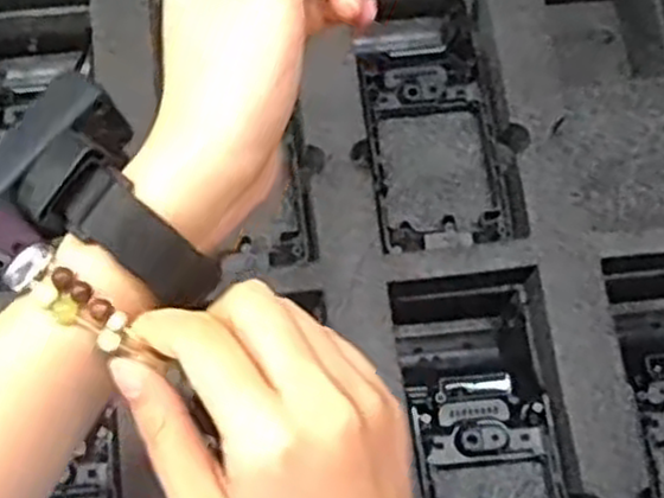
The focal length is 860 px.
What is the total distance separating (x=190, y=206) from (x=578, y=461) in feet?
0.851

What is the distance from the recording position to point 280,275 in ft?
1.538

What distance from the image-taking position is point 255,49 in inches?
11.64

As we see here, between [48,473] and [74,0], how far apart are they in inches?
12.87

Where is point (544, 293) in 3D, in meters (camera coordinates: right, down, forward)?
(0.111, 0.025, 0.479)

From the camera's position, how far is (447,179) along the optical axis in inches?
20.56

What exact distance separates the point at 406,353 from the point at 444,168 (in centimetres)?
11.1

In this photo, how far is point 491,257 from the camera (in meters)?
0.481

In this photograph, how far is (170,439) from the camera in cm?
28.6

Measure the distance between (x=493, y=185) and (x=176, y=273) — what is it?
0.852 feet

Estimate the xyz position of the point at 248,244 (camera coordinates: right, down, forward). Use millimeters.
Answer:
(-49, -2, 490)

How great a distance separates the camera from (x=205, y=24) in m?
0.297

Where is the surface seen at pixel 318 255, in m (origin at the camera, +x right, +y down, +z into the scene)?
(-0.009, 0.004, 0.476)

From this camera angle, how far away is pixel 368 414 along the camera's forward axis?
28.7cm

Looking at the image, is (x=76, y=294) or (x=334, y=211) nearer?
(x=76, y=294)

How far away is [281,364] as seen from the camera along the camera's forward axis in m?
0.279

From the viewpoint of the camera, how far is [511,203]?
1.659ft

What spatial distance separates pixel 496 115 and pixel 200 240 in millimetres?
262

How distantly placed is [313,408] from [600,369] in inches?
9.38
